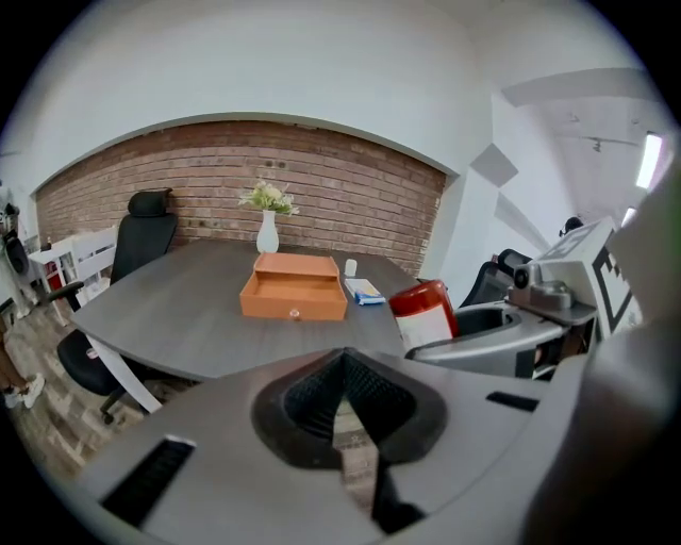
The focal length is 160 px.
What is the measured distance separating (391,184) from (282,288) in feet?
2.778

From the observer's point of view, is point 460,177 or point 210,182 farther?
point 460,177

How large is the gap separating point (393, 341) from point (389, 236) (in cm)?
78.1

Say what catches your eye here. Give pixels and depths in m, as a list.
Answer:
- box (294, 294): 0.428 m

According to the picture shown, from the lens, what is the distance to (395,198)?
0.896m

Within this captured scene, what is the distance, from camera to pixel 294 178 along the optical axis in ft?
2.449

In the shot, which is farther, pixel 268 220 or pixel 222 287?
pixel 268 220

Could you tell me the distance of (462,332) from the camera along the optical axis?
0.130 m

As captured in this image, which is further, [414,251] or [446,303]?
[414,251]

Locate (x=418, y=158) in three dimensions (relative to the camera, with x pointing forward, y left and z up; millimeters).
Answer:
(758, -449, 670)

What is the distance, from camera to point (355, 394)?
8.6 centimetres

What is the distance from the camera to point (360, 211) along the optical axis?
2.909ft

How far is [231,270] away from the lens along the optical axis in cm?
48.8

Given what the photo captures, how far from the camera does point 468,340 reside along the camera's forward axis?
0.249ft

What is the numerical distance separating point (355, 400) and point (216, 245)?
0.892 metres

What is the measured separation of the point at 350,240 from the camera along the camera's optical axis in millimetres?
943

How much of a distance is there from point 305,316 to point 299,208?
26.13 inches

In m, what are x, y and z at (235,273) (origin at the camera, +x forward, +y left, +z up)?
(0.479, 0.351, 0.001)
